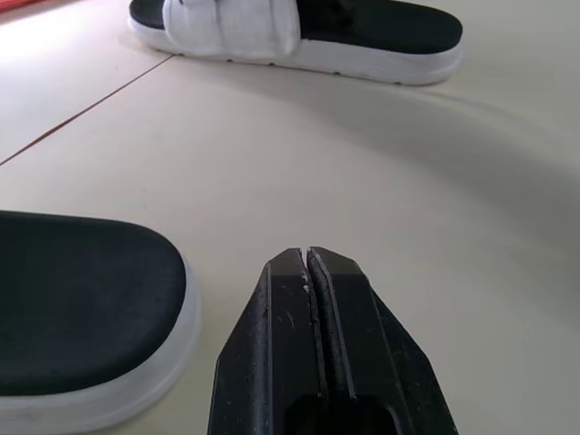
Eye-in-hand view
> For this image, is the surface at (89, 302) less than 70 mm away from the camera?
no
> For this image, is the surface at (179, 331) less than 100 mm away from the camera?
no
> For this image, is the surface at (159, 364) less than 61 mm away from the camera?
no
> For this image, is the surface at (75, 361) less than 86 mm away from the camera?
no
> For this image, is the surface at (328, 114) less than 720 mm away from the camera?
yes
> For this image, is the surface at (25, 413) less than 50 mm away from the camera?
no
